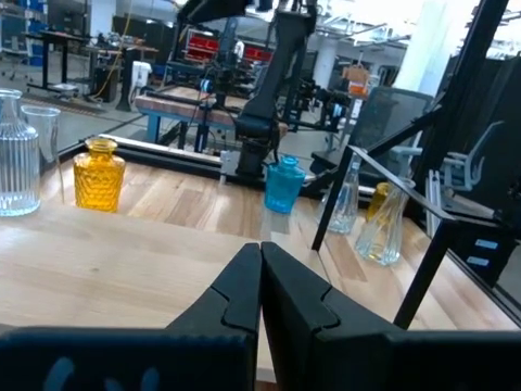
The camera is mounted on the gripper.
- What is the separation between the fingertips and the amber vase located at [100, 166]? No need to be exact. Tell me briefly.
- The distance from the fingertips to the amber vase located at [100, 166] is 17 inches.
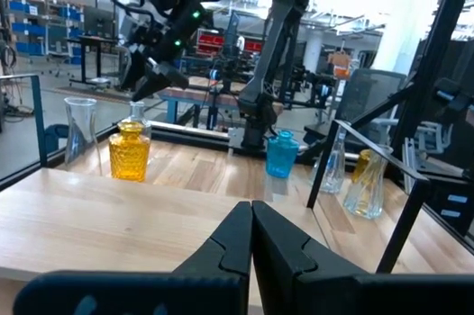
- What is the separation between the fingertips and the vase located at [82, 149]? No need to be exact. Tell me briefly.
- The distance from the fingertips to the vase located at [82, 149] is 18 inches.
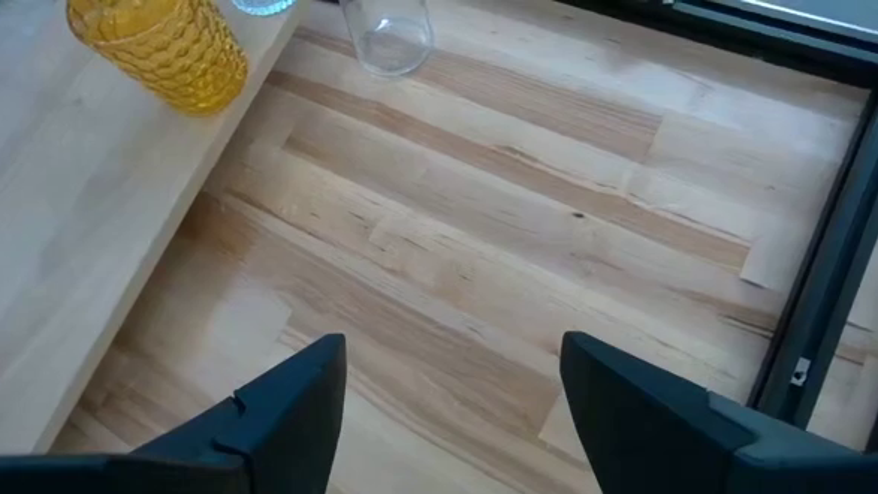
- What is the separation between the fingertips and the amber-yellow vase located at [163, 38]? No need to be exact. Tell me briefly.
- The distance from the fingertips to the amber-yellow vase located at [163, 38] is 10 inches.
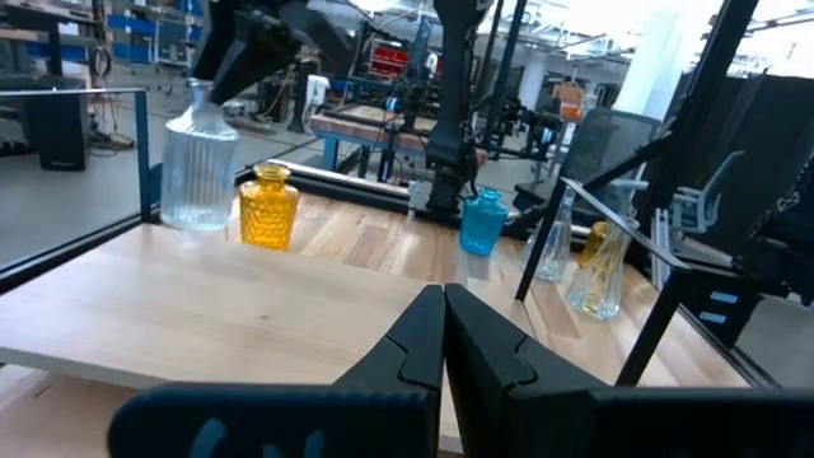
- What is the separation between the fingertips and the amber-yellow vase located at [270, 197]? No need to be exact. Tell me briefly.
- The distance from the fingertips to the amber-yellow vase located at [270, 197] is 17 inches.
